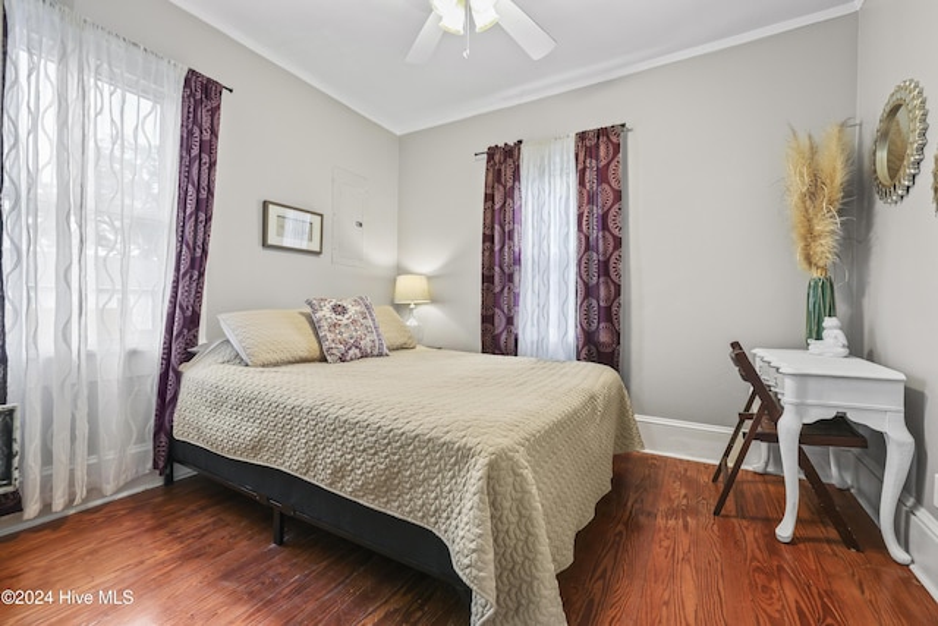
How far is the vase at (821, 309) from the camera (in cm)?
208.6
